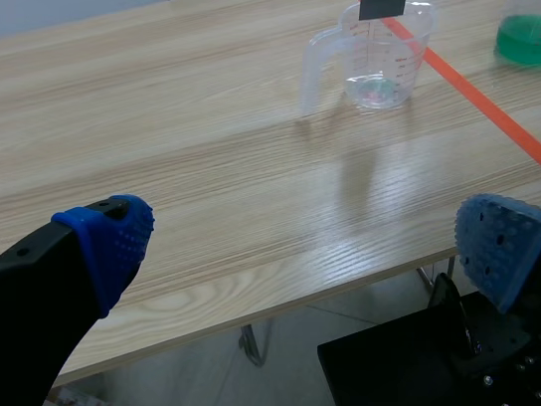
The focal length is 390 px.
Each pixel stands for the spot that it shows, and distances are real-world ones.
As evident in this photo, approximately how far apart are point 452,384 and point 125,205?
46.6cm

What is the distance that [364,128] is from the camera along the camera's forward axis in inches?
15.89

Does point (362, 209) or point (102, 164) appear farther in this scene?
point (102, 164)

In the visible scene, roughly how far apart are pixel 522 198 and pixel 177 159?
1.052 feet

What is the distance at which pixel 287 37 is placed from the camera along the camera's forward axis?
1.771ft

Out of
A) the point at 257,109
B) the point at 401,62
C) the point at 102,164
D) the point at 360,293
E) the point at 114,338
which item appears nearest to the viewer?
the point at 114,338

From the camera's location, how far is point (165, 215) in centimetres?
35.4

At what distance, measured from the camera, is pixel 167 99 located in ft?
1.547

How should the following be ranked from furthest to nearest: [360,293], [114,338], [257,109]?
[360,293], [257,109], [114,338]

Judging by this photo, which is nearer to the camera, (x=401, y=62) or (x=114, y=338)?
(x=114, y=338)

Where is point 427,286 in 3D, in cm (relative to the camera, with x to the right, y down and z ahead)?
(42.5, 22.5, 105.8)

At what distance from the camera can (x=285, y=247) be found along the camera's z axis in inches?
12.65

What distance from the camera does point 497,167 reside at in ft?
1.160

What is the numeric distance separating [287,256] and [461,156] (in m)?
0.195

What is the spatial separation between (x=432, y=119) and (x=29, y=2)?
0.740 meters

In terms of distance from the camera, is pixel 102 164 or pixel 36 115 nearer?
pixel 102 164

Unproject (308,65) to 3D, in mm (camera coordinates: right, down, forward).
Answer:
(38, -137, 385)

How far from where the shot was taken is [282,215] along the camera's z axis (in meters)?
0.342

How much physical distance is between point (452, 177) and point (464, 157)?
3.0 cm

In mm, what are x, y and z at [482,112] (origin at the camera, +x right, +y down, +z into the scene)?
(222, -94, 402)

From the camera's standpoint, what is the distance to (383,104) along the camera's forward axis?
416 mm

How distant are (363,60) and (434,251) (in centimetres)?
19.4

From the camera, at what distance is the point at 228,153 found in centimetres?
40.0
